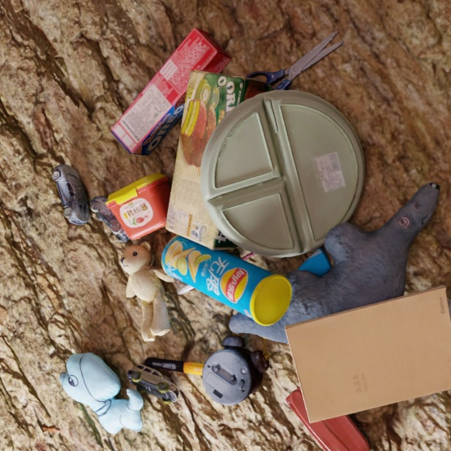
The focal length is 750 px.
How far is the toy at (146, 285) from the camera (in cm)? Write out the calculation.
Edge pixels: (131, 245), (165, 334)
True size ~ 14.9 cm
Size in pixels = sqrt((165 - 131)**2 + (334 - 245)**2) = 95 px
Distance from the camera = focal length * true size / size in pixels = 750 * 14.9 / 95 = 117.6 cm
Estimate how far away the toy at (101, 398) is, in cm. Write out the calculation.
Edge pixels: (66, 361), (141, 429)
True size ~ 16.5 cm
Size in pixels = sqrt((141 - 66)**2 + (429 - 361)**2) = 101 px
Distance from the camera = focal length * true size / size in pixels = 750 * 16.5 / 101 = 122.5 cm
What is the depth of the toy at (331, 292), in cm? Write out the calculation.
Edge pixels: (230, 329), (439, 187)
True size ~ 34.5 cm
Size in pixels = sqrt((439 - 230)**2 + (329 - 187)**2) = 253 px
Distance from the camera = focal length * true size / size in pixels = 750 * 34.5 / 253 = 102.3 cm
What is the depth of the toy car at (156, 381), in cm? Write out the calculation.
Edge pixels: (127, 370), (176, 400)
True size ~ 9.0 cm
Size in pixels = sqrt((176 - 127)**2 + (400 - 370)**2) = 57 px
Distance from the camera = focal length * true size / size in pixels = 750 * 9.0 / 57 = 118.4 cm
